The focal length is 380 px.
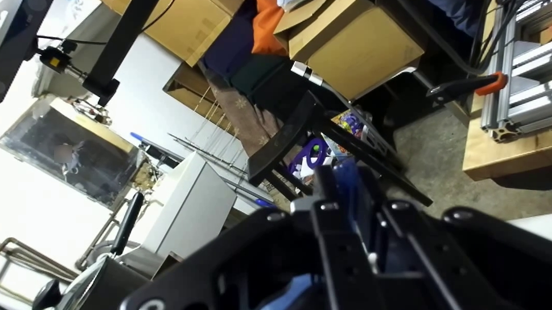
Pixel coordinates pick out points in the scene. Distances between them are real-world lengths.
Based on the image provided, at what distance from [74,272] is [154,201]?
2.038ft

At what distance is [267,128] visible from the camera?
9.392 feet

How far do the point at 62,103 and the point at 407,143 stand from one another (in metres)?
2.61

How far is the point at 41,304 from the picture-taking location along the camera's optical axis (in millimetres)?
613

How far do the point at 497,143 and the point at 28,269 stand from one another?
2.54m

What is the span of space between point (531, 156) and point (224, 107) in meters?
2.58

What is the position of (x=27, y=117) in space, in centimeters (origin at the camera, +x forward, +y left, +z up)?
(277.5, 183.0, 27.3)

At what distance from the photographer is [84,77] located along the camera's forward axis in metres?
0.56

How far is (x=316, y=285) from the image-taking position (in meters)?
0.10

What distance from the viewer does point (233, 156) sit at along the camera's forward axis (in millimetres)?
3628

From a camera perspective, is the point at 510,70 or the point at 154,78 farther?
the point at 154,78

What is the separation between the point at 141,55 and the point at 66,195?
1.48 m

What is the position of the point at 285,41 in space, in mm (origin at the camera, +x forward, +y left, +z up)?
(2314, -58, 702)

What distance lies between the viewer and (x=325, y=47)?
2.08m

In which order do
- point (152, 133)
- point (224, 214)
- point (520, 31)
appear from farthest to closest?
point (152, 133) > point (224, 214) > point (520, 31)

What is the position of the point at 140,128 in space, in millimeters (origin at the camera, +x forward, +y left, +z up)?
(3293, 1184, 230)

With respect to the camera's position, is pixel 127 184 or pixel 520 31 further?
pixel 127 184

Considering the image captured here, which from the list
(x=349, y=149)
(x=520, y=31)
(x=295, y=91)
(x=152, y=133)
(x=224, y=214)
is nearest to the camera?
(x=520, y=31)

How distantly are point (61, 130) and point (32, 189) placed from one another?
0.53 m

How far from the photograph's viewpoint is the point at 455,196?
175.6cm

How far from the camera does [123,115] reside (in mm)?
3253

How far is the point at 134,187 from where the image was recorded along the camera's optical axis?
2950 millimetres

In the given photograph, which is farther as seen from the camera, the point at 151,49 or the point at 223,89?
the point at 151,49
